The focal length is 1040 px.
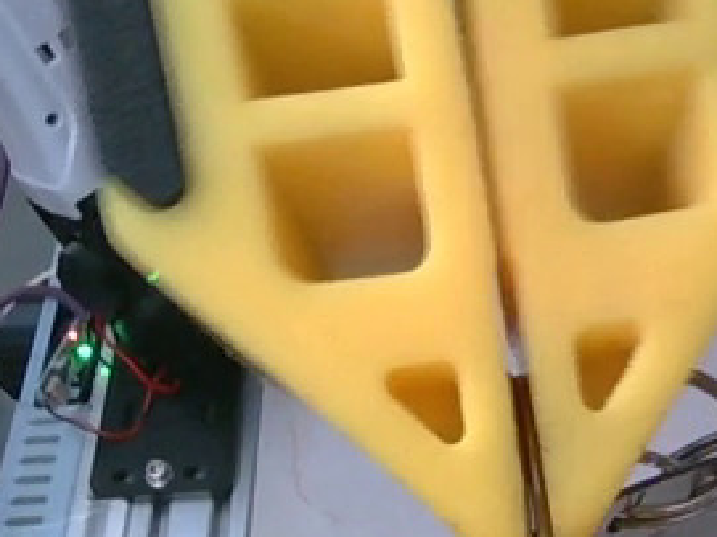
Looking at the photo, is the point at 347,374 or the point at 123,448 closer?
the point at 347,374

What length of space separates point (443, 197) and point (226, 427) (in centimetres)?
49.8

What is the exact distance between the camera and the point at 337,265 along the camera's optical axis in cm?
8.4

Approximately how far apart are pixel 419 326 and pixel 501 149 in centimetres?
1.3

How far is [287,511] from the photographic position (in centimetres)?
53.4

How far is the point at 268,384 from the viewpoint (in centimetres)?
57.6

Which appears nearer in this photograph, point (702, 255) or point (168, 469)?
point (702, 255)

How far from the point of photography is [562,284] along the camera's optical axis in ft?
0.232

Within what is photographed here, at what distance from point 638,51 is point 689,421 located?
1.631ft

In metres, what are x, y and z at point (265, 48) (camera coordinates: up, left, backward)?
(0.015, 0.006, -0.075)

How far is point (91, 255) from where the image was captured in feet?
1.596

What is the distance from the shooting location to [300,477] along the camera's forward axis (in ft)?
1.782

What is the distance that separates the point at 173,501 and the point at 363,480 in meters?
0.095

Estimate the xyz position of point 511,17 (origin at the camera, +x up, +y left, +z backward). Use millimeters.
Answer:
(17, -10, -69)

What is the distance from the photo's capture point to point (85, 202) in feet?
1.514

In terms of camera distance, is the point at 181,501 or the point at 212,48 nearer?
the point at 212,48

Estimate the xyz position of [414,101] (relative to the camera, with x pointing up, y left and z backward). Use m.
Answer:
(0.011, -0.004, -0.069)

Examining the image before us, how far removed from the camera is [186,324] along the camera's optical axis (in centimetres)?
54.7

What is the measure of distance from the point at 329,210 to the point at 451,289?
0.012 metres

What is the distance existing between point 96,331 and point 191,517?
11.1 cm

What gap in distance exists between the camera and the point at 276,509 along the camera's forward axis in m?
0.535
